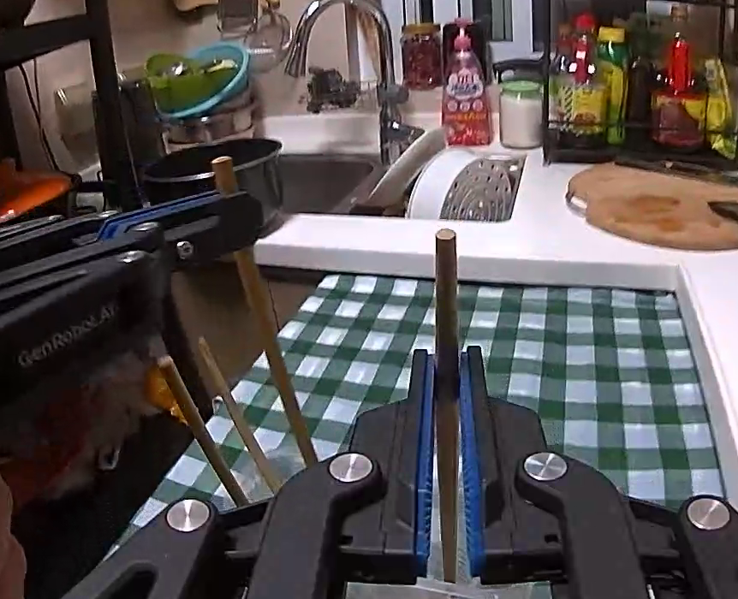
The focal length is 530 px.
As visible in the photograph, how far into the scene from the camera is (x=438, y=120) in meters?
1.089

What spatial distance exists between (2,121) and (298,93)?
2.354 ft

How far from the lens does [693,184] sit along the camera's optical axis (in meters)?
0.737

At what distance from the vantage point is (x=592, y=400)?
473 mm

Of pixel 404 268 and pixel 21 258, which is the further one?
pixel 404 268

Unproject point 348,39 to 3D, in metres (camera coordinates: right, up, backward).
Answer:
(-0.063, 0.604, -1.130)

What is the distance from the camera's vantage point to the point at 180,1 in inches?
46.07

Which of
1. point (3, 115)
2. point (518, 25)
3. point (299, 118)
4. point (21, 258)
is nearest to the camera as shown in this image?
point (21, 258)

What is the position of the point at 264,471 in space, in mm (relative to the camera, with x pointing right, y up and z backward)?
(-56, -89, -261)

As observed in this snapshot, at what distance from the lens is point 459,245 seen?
691mm

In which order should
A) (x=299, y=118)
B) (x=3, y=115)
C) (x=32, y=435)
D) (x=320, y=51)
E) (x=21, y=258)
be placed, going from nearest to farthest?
1. (x=21, y=258)
2. (x=32, y=435)
3. (x=3, y=115)
4. (x=320, y=51)
5. (x=299, y=118)

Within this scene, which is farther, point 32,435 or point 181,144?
point 181,144

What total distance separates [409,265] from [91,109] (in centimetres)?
83.8

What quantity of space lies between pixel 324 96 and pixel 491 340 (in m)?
0.686

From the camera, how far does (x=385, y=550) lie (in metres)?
0.069

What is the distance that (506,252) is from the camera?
65.3 cm

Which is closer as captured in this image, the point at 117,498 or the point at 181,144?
the point at 117,498

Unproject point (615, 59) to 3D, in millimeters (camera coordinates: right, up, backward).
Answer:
(465, 455, -848)

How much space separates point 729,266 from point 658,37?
0.583 meters

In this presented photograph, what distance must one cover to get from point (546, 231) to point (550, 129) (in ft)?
1.189

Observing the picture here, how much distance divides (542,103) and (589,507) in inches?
42.09

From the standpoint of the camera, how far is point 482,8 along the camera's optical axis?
1.083 m

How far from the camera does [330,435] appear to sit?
0.485 meters
